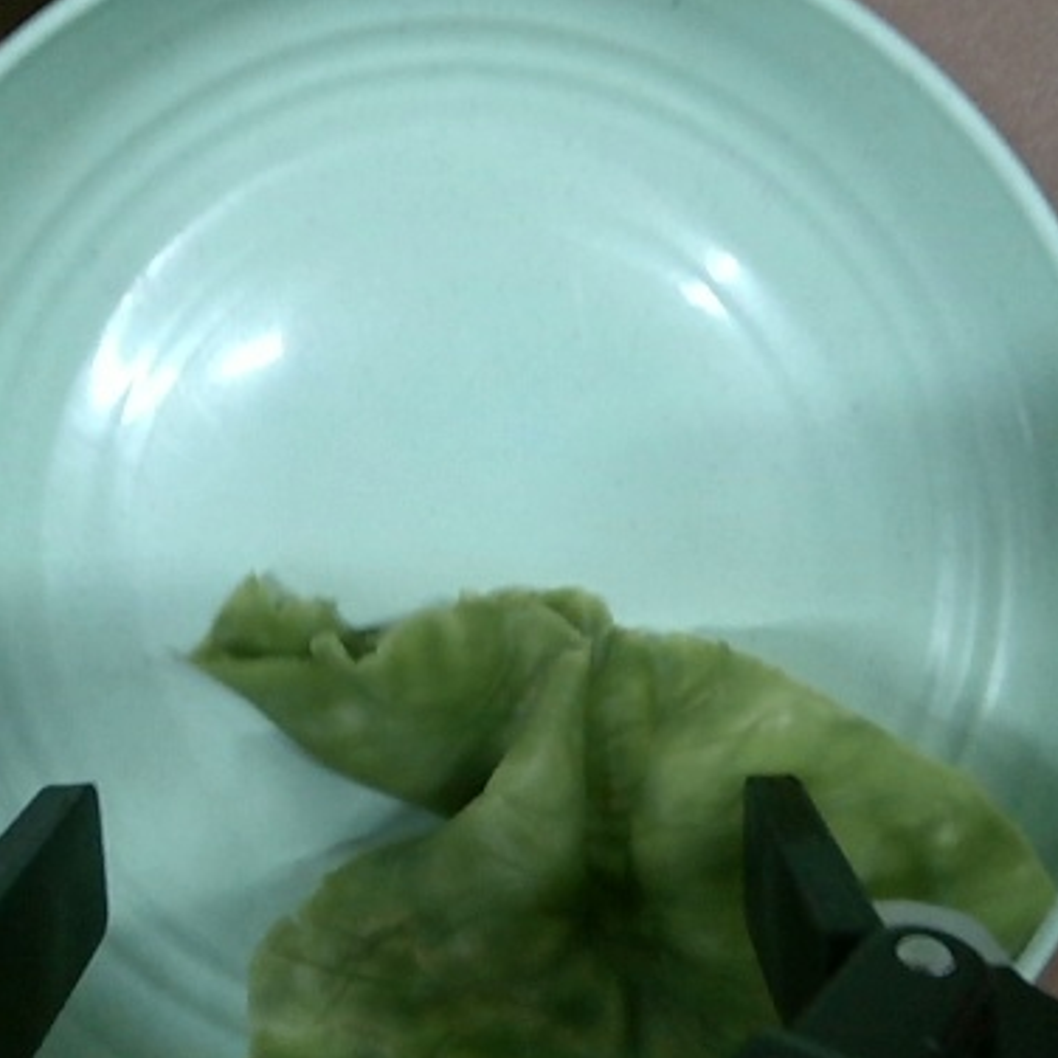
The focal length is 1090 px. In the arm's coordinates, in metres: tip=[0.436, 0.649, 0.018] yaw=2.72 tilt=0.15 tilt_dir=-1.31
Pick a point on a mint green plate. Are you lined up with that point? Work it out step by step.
Mint green plate: at (437, 223)
Spot straight below the gripper: (427, 794)
Offset right in the picture ≈ 0.001 m
Offset up in the picture ≈ 0.087 m
Picture right, in the arm's axes = (cos(yaw), sin(yaw)) = (cos(2.72), sin(2.72)) = (-0.912, 0.409)
Picture up, in the arm's axes = (-sin(yaw), cos(yaw)) = (-0.409, -0.912)
Move = offset right × picture right + offset up × picture up = 0.001 × (-0.912, 0.409) + 0.087 × (-0.409, -0.912) = (-0.036, -0.079) m
Goal = tip + move = (0.436, 0.649) + (-0.036, -0.079) = (0.400, 0.570) m
Distance to move = √((-0.036)² + (-0.079)²) = 0.087 m
Lined up (within 0.02 m)? 0.087 ≥ 0.02, so no
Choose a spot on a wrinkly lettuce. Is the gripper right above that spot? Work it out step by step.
Wrinkly lettuce: at (606, 845)
Spot straight below the gripper: (427, 794)
Offset right in the picture ≈ 0.026 m
Offset up in the picture ≈ -0.002 m
Picture right, in the arm's axes = (cos(yaw), sin(yaw)) = (cos(2.72), sin(2.72)) = (-0.912, 0.409)
Picture up, in the arm's axes = (-sin(yaw), cos(yaw)) = (-0.409, -0.912)
Move = offset right × picture right + offset up × picture up = 0.026 × (-0.912, 0.409) + (-0.002) × (-0.409, -0.912) = (-0.023, 0.012) m
Goal = tip + move = (0.436, 0.649) + (-0.023, 0.012) = (0.413, 0.661) m
Distance to move = √((-0.023)² + 0.012²) = 0.026 m
Lined up (within 0.02 m)? 0.026 ≥ 0.02, so no
